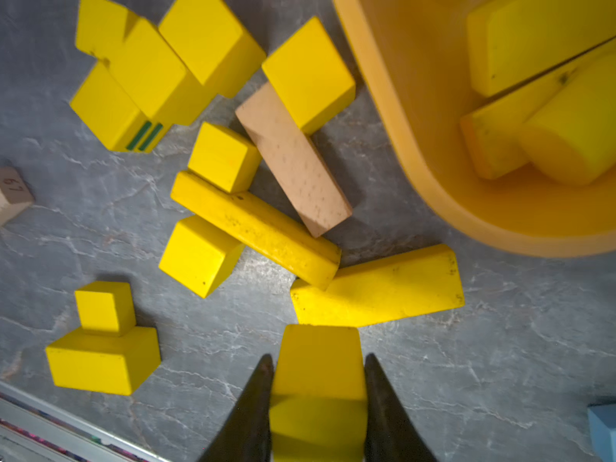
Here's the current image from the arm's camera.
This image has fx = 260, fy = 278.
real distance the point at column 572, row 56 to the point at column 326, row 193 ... 11.4 centimetres
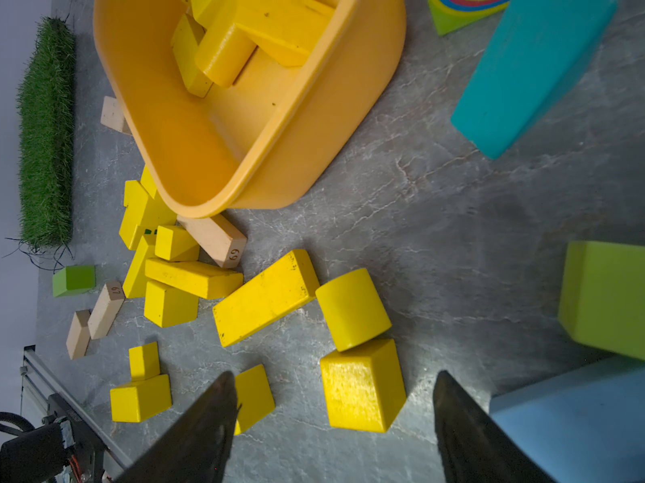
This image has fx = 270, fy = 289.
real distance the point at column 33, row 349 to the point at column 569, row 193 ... 88.3 centimetres
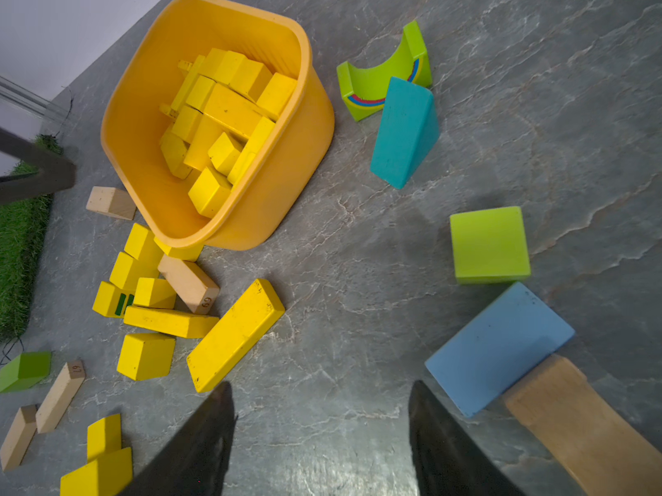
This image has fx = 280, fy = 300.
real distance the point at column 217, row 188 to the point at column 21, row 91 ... 75.8 centimetres
